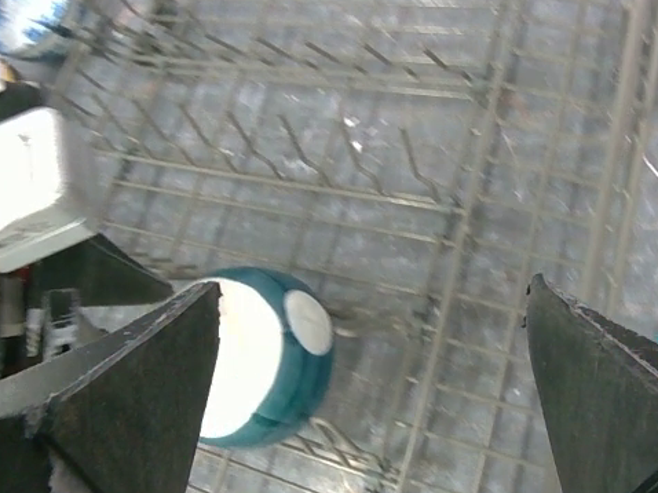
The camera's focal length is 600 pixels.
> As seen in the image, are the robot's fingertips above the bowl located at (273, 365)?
Yes
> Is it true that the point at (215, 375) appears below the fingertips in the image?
Yes
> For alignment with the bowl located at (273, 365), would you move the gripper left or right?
Left
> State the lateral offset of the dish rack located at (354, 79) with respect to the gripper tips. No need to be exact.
0.02 m left
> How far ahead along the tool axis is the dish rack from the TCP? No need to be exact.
0.35 m
